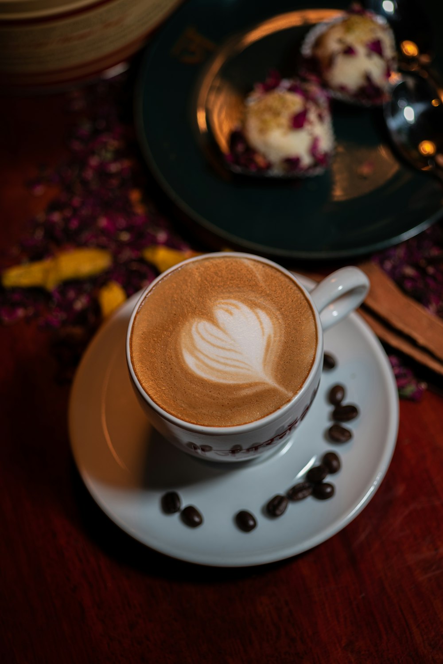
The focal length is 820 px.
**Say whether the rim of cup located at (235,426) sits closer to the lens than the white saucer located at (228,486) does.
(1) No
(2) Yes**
2

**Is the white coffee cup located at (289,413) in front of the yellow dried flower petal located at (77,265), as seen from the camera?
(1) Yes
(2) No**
1

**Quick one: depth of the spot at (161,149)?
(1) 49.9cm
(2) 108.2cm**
1

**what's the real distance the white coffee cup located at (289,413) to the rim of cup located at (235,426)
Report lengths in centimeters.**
2.5cm

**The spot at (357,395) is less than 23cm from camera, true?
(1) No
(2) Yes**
1

